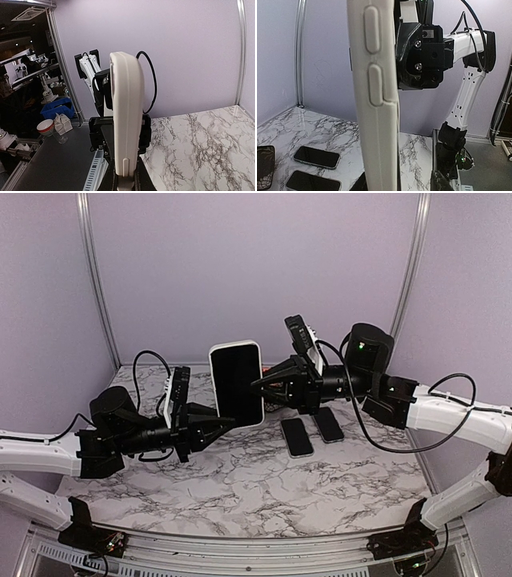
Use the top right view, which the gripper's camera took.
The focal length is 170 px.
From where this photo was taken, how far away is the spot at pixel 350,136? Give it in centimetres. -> approx. 65.1 centimetres
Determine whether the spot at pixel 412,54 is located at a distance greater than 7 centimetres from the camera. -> yes
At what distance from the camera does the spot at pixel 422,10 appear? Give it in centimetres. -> approx. 23.1 centimetres
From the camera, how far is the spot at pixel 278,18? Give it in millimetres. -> approx. 631 millimetres
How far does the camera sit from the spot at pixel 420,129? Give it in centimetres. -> approx. 79.2 centimetres
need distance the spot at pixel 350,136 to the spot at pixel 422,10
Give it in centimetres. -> approx. 54.3 centimetres
